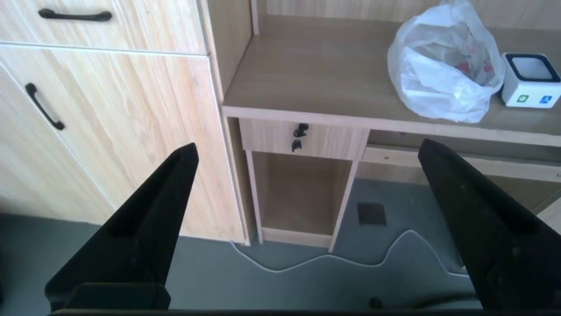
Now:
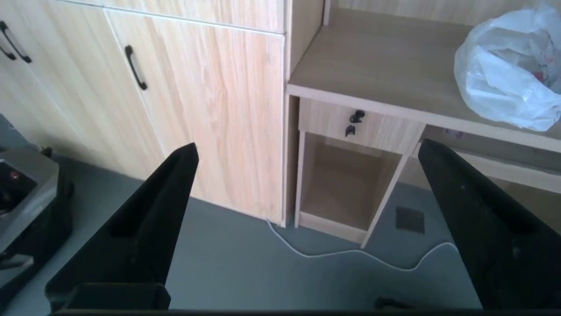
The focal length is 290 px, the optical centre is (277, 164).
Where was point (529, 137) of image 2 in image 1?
[466, 130]
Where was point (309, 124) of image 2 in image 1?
[254, 143]
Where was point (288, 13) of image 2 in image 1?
[208, 32]
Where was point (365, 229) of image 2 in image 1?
[331, 234]
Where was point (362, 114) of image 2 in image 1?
[306, 127]
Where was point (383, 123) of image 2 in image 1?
[328, 133]
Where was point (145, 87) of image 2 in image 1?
[61, 126]
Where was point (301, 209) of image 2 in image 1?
[263, 225]
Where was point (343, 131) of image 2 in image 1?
[289, 146]
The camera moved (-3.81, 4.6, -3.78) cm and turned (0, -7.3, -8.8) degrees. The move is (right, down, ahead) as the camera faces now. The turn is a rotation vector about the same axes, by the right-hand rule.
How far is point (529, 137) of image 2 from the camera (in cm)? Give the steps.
Same point in image 1: (466, 130)
Lens distortion: small
With the camera's turn undone = (466, 130) rotated by (0, 7.3, 8.8) degrees = (527, 162)
Shift in y = 162 - 137 = 25 px
Pixels from centre = 162 - 164 = -2 px
Depth = (focal length * move down - pixels from centre * move ahead) / shift = (290 * 4.6 - (-2) * (-3.78)) / 25 = (1334 - 7.56) / 25 = 1326.44 / 25 = 53.1 cm
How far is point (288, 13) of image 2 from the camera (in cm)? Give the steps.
Same point in image 1: (208, 32)
Lens distortion: small
With the camera's turn undone = (208, 32) rotated by (0, 7.3, 8.8) degrees = (266, 28)
Shift in x = 266 - 288 = -22 px
Pixels from centre = 266 - 277 = -11 px
Depth = (focal length * move right - pixels from centre * move ahead) / shift = (290 * (-3.81) - (-11) * (-3.78)) / (-22) = (-1104.9 - 41.58) / (-22) = -1146.48 / (-22) = 52.1 cm
